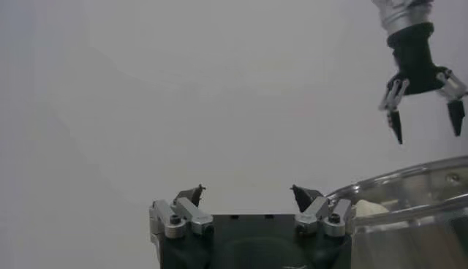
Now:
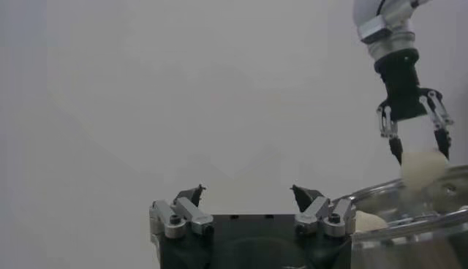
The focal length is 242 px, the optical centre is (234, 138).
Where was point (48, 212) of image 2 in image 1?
[58, 200]
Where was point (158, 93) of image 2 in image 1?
[163, 84]
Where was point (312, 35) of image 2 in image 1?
[317, 26]
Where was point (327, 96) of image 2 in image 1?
[331, 88]
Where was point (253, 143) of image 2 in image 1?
[257, 134]
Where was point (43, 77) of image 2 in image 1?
[50, 69]
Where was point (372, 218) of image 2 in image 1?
[375, 207]
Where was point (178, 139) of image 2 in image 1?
[183, 129]
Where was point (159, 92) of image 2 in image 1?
[164, 83]
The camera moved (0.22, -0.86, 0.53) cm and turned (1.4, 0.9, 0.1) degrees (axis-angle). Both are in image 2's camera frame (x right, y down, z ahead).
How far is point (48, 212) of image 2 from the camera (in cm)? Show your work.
In image 1: (58, 200)
Lens distortion: small
Without the rotation = (58, 200) rotated by (-1.4, -0.9, -0.1) degrees = (51, 207)
Shift in y = 207 − 212 = -5 px, too small to triangulate
Depth by eye ≈ 52.7 cm
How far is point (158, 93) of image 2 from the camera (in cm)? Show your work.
In image 1: (163, 84)
Lens distortion: small
Without the rotation = (163, 84) rotated by (-1.4, -0.9, -0.1) degrees = (159, 90)
Shift in y = 90 − 93 = -3 px, too small to triangulate
Depth by eye ≈ 62.6 cm
